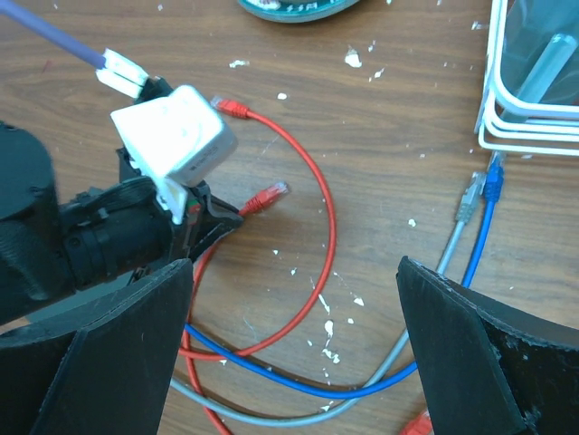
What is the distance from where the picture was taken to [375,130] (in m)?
0.336

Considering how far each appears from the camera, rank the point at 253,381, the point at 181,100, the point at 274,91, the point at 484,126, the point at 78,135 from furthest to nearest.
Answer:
the point at 78,135
the point at 274,91
the point at 253,381
the point at 484,126
the point at 181,100

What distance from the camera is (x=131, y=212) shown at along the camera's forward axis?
0.741ft

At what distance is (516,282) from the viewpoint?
286 millimetres

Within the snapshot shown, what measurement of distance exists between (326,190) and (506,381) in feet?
0.892

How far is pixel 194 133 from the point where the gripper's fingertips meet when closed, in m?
0.094

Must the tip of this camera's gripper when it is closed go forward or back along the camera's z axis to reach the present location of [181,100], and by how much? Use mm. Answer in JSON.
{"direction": "forward", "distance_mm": 42}

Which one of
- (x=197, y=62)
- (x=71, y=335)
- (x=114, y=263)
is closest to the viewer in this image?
(x=71, y=335)

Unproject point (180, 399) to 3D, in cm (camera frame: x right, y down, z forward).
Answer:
(-11.4, 17.2, 34.5)

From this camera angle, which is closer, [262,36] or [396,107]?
[396,107]

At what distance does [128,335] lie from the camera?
94 mm

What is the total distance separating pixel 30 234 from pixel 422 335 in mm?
171

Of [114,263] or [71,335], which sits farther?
[114,263]

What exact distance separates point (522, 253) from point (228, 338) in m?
0.270

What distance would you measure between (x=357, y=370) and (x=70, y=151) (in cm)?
41.5

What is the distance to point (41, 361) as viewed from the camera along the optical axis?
63 mm

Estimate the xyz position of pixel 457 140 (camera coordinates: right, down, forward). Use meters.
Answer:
(0.143, -0.074, 0.315)

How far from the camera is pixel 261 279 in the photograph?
34.2cm

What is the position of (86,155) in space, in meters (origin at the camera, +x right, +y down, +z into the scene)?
(-0.254, -0.082, 0.426)

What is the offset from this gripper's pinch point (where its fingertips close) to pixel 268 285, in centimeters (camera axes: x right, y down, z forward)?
(-2.6, 4.1, 19.0)

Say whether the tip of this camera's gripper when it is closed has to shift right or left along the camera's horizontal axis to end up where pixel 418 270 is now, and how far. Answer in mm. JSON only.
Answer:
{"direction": "right", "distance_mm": 45}

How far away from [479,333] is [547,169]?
27.7 cm

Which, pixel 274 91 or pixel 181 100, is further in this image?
pixel 274 91

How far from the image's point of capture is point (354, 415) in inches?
11.86

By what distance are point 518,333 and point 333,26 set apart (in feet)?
1.212

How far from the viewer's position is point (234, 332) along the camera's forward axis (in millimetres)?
341

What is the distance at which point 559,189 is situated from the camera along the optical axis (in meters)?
0.288
